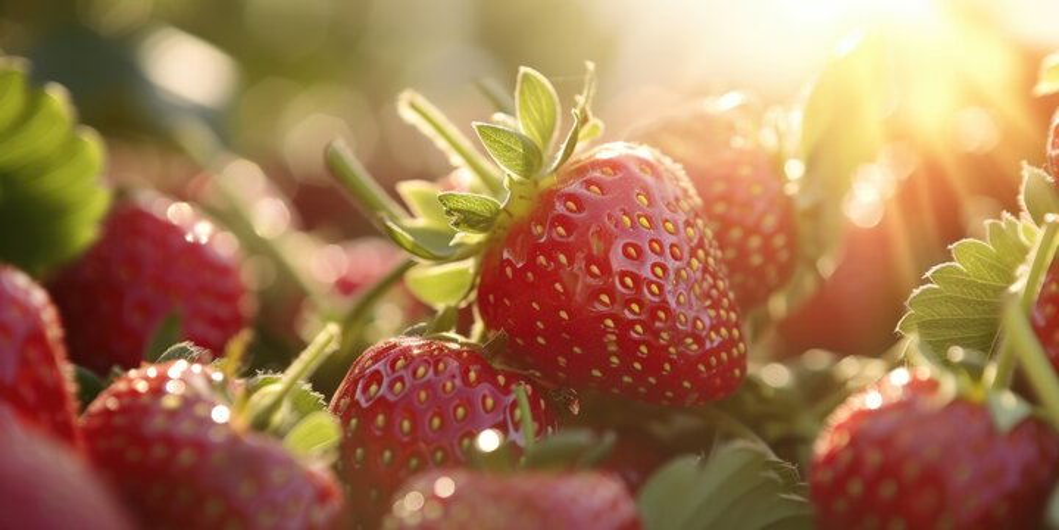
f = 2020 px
- estimated width of the large foreground strawberry at (572,253) (m): 0.030
- the large foreground strawberry at (572,253) length estimate (m): 0.055
- the green stalk at (449,137)_width (m): 0.003
